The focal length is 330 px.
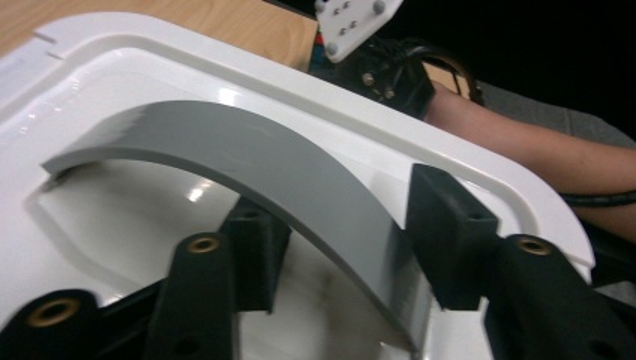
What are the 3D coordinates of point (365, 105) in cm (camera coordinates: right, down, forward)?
(2.2, -3.5, 15.3)

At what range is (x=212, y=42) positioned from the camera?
0.16 meters

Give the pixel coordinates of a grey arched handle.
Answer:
[248, 143]

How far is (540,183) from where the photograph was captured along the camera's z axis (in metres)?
0.15

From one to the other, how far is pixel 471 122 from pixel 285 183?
222mm

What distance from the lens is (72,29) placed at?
146 millimetres

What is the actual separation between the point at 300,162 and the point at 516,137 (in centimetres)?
23.9

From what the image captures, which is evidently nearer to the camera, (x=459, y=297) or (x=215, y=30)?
(x=459, y=297)

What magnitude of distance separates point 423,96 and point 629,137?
1.87 metres

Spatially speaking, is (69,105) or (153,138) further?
(69,105)

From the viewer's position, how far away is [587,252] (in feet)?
0.42

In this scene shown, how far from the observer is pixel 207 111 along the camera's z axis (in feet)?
0.28

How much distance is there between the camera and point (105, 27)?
15.0cm

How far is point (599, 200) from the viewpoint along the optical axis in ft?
0.90

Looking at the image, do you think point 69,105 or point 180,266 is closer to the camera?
point 180,266

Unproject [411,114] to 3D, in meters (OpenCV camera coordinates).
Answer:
(0.062, -0.043, 0.215)

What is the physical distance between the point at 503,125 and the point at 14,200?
11.66 inches

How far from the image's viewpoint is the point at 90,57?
0.14m
